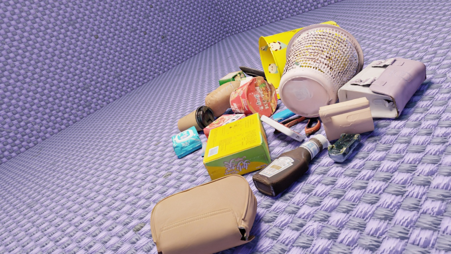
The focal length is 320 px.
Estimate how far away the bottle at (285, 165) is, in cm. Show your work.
Edges: (258, 190), (326, 139)
Actual size ~ 18.9 cm
Size in the image = sqrt((326 - 258)**2 + (190 - 139)**2) = 85 px
Depth = focal length * actual size / size in the image = 320 * 18.9 / 85 = 71.2 cm
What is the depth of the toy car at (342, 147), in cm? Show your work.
Edges: (331, 158), (359, 134)
Actual size ~ 8.1 cm
Size in the image = sqrt((359 - 331)**2 + (158 - 134)**2) = 37 px
Depth = focal length * actual size / size in the image = 320 * 8.1 / 37 = 70.1 cm
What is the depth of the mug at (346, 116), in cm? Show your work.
Edges: (322, 122), (370, 111)
Actual size ~ 11.4 cm
Size in the image = sqrt((370 - 322)**2 + (122 - 111)**2) = 49 px
Depth = focal length * actual size / size in the image = 320 * 11.4 / 49 = 74.4 cm
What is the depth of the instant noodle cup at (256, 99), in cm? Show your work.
Edges: (229, 97), (277, 97)
Actual size ~ 15.9 cm
Size in the image = 277 - 229 = 48 px
Depth = focal length * actual size / size in the image = 320 * 15.9 / 48 = 106.0 cm
